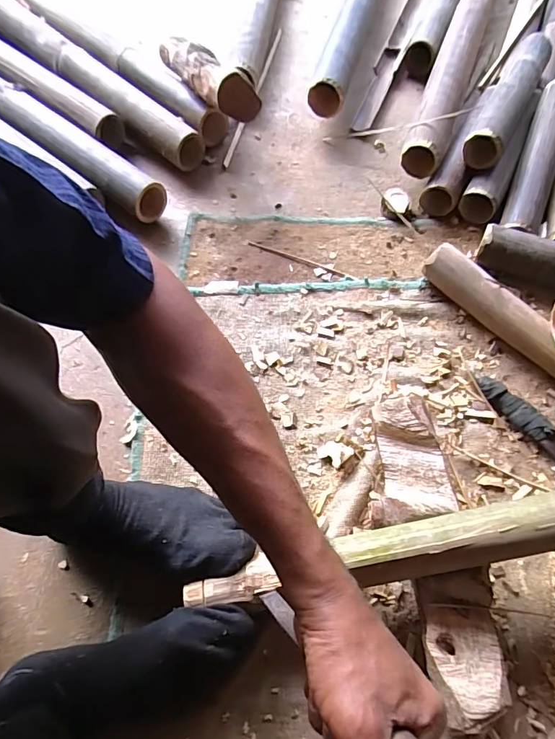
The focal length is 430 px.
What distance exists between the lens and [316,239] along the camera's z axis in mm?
679

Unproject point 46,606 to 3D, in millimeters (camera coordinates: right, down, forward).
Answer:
(-251, 261, 473)

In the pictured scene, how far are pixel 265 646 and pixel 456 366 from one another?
1.351 feet

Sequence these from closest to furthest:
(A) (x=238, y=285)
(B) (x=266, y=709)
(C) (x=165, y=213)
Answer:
(B) (x=266, y=709) < (A) (x=238, y=285) < (C) (x=165, y=213)

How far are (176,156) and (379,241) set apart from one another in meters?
0.34

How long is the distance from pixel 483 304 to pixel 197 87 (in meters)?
0.53

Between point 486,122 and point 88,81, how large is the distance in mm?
627

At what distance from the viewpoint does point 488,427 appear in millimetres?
536

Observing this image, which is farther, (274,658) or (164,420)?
(274,658)

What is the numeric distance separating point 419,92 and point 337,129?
8.94 inches

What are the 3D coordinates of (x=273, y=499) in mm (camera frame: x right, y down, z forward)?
(-2, 83, 270)

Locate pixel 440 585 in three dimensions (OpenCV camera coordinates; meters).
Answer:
(0.166, 0.220, 0.415)

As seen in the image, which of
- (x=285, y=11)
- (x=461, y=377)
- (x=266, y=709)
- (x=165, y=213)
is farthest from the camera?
(x=285, y=11)

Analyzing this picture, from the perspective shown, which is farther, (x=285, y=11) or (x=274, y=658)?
(x=285, y=11)

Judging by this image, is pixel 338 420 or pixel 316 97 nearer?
pixel 338 420

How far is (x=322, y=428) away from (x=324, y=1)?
91.1cm

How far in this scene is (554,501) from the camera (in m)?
0.40

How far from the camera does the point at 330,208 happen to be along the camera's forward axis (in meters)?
0.70

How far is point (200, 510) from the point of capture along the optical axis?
1.542ft

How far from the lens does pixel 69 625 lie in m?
0.46

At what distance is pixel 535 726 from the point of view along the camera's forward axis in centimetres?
39.5

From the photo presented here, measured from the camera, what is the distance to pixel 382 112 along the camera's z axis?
840mm

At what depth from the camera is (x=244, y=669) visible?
1.419 ft
